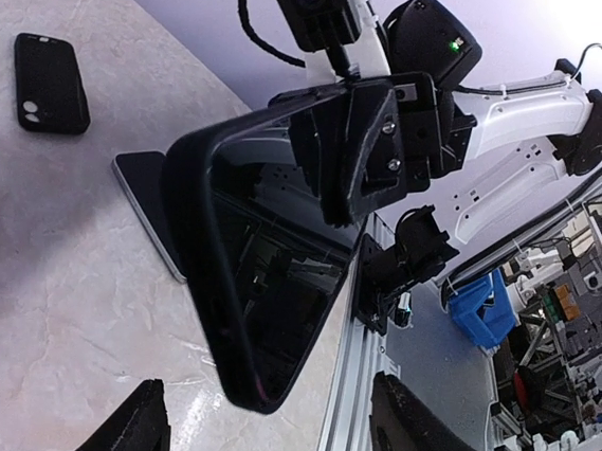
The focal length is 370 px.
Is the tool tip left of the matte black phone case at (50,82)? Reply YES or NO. NO
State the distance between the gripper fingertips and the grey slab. 11.1in
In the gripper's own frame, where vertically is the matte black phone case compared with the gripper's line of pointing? 2.5in up
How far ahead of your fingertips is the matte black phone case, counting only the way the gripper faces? 11.7in
